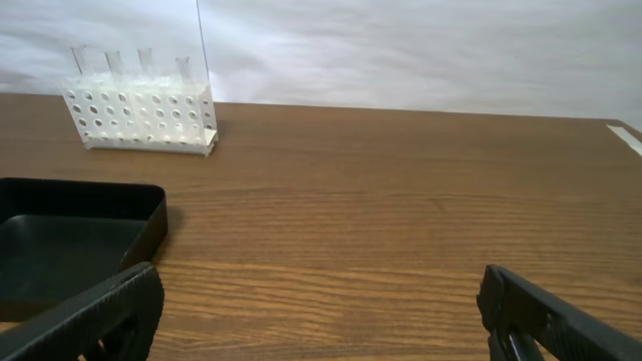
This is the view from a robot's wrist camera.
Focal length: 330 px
The remaining forward travel before the fingers are even with the black tray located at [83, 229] is 16.3 cm.
The TCP must translate sideways to align with the black tray, by 24.9 cm to the left.
